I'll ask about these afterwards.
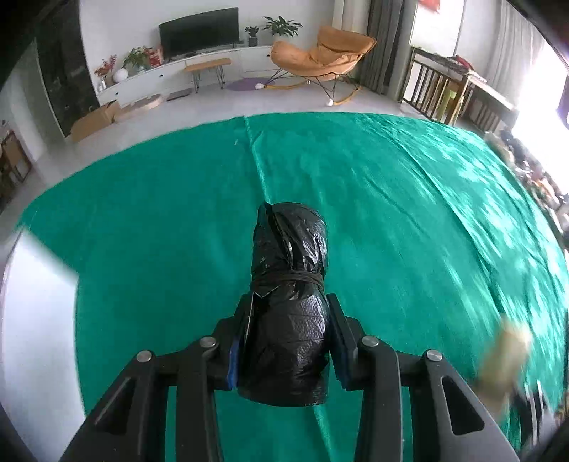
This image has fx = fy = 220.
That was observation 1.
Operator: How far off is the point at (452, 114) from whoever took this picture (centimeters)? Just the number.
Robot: 126.8
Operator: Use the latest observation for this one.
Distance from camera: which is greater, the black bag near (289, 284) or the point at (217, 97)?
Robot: point at (217, 97)
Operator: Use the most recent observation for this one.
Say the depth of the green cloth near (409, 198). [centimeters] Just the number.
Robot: 24.3
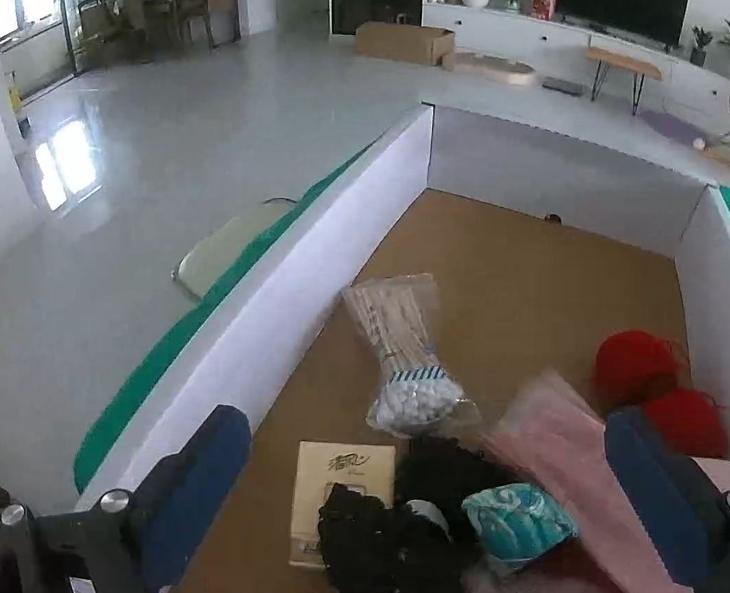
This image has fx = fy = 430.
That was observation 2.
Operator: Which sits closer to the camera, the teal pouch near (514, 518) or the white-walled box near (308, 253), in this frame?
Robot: teal pouch
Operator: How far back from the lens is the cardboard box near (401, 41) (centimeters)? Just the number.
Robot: 249.2
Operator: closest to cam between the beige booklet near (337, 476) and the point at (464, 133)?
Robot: beige booklet near (337, 476)
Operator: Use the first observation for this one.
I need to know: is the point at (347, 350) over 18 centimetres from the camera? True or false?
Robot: False.
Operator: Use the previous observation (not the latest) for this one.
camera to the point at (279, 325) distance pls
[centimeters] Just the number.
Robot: 9.3
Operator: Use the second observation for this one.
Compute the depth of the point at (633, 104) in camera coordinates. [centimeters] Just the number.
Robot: 214.3
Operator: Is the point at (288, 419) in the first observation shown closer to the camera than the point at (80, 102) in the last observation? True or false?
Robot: True.
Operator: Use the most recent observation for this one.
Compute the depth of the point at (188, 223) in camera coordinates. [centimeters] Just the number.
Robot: 148.5
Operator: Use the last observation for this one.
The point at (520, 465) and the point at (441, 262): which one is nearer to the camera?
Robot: point at (520, 465)
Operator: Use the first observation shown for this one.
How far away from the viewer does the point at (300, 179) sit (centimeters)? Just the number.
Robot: 24.9
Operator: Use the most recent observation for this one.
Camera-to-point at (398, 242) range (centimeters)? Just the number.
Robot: 38.3
